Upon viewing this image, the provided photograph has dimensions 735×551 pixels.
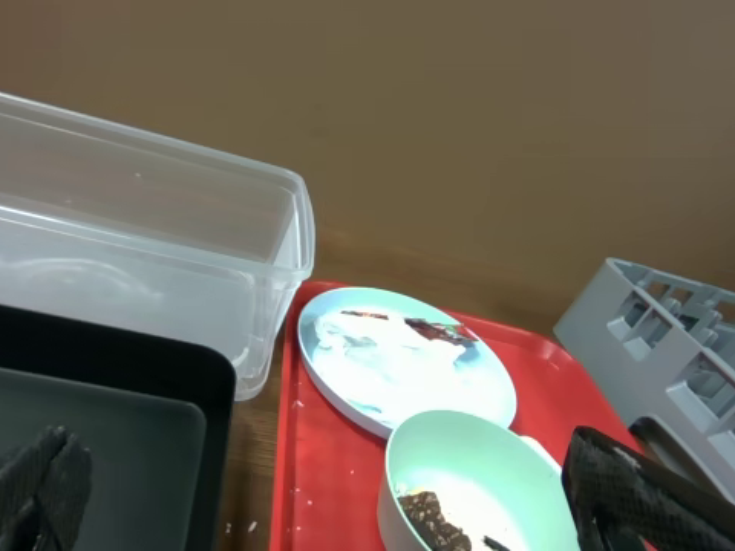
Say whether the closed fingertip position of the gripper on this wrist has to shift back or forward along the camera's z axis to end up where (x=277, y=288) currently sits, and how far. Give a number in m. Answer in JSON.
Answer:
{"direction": "forward", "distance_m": 0.200}

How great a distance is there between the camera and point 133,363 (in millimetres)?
293

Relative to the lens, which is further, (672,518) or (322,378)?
(322,378)

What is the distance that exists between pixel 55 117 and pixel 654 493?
0.453 m

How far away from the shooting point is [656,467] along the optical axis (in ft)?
0.257

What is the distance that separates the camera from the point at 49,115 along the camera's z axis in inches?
14.90

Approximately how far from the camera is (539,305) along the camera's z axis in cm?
64.7

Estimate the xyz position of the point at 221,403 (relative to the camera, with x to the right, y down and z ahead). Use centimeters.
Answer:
(-9.0, 7.9, 30.0)

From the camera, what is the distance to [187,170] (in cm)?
42.0

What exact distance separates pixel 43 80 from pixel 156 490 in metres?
0.479

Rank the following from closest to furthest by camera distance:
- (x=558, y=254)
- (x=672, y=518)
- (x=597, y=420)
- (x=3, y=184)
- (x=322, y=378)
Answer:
(x=672, y=518) → (x=322, y=378) → (x=3, y=184) → (x=597, y=420) → (x=558, y=254)

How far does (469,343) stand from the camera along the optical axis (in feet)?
1.502

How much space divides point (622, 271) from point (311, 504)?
446mm

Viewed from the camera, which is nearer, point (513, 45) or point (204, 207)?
point (204, 207)

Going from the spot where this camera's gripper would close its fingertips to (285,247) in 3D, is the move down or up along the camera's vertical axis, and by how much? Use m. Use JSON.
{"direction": "up", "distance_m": 0.057}

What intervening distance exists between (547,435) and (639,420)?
10.2 centimetres

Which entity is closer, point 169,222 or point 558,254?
point 169,222

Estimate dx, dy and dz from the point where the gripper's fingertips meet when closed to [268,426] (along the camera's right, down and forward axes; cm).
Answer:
(-5.6, 6.4, 22.5)

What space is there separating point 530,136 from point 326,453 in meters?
0.464

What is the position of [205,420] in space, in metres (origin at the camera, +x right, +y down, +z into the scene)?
(-0.102, 0.091, 0.304)

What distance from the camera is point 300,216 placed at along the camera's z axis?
0.381 meters

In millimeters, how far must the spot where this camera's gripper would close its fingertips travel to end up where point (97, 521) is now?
200

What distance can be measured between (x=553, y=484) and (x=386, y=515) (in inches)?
4.12

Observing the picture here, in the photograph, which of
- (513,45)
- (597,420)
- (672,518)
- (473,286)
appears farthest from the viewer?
(473,286)

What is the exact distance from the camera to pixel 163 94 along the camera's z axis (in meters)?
0.533

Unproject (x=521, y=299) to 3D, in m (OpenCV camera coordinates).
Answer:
(0.193, 0.030, 0.646)

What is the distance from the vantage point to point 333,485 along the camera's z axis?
29.6 centimetres
